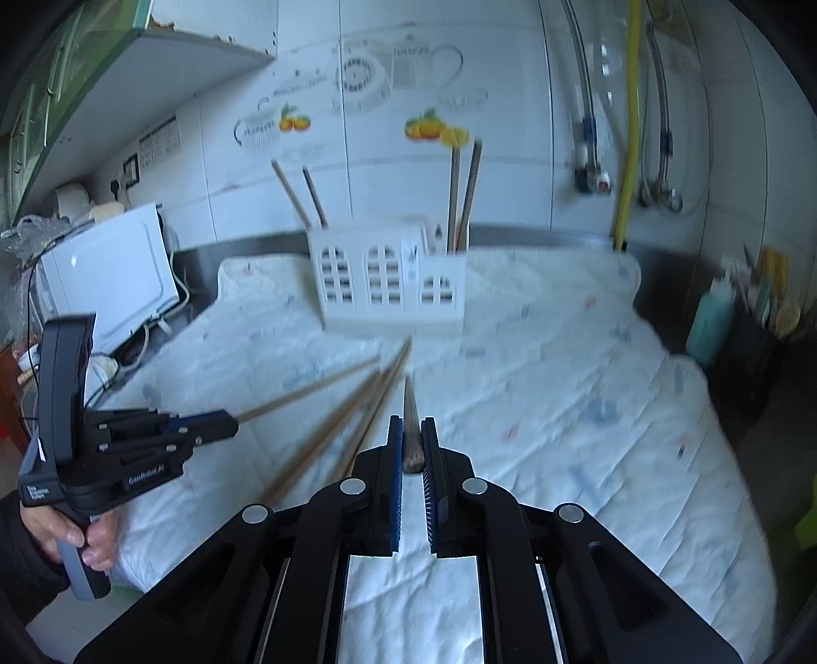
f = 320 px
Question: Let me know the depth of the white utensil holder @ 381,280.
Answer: about 0.363 m

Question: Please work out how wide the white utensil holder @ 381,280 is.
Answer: about 0.186 m

